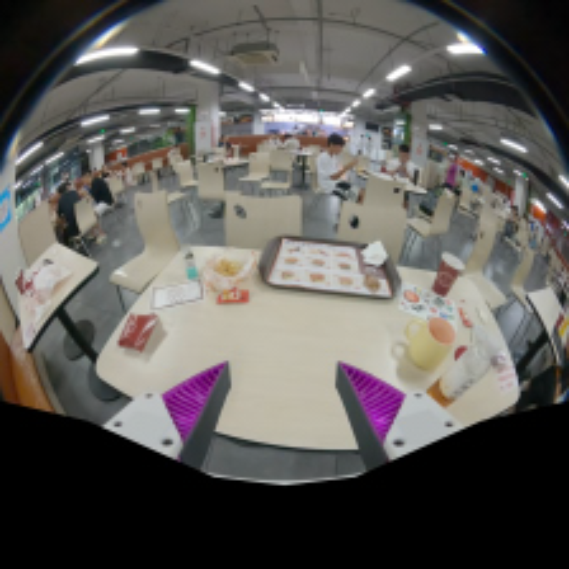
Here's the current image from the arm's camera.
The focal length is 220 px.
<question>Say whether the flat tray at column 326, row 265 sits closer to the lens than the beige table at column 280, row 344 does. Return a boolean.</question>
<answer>false</answer>
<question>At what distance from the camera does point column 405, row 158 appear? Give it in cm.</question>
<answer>approx. 243.6 centimeters</answer>
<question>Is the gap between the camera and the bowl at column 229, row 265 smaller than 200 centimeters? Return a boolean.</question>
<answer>true</answer>
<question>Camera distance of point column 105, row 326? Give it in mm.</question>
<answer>approx. 1362 millimeters</answer>
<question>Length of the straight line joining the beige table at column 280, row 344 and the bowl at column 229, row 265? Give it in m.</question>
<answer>approx. 0.282 meters</answer>
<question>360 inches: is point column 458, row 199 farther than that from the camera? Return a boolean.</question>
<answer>false</answer>
